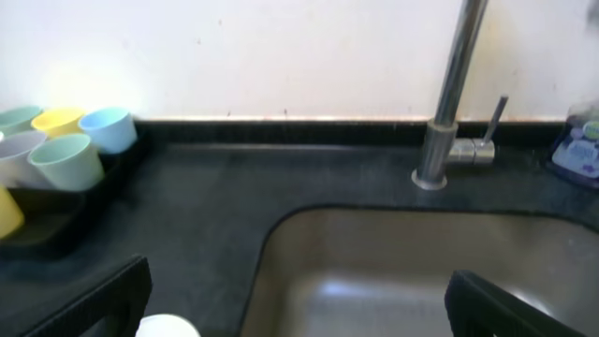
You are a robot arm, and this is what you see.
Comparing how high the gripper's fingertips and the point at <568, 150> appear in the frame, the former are lower.
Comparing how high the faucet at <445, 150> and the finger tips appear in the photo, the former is higher.
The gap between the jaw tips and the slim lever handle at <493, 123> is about 14.3 in.
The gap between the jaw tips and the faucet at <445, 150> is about 13.0 in.
